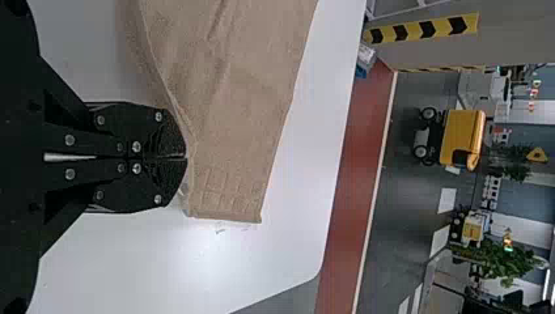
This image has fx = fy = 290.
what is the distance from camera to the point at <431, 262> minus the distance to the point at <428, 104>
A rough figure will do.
The distance from the camera to the point at <431, 262> exceeds that to the point at <428, 104> by 1.7 m.
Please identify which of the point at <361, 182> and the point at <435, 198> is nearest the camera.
Between the point at <361, 182> and the point at <435, 198>, the lens is nearest to the point at <361, 182>.
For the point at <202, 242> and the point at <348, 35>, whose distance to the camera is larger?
Of the point at <202, 242> and the point at <348, 35>, the camera is farther from the point at <348, 35>.
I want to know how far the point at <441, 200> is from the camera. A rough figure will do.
Measured from the camera, the point at <441, 200> is 6.1 m away.
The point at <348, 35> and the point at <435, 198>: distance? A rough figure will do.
The straight-line distance between the point at <348, 35> and the point at <435, 198> is 5.8 m.
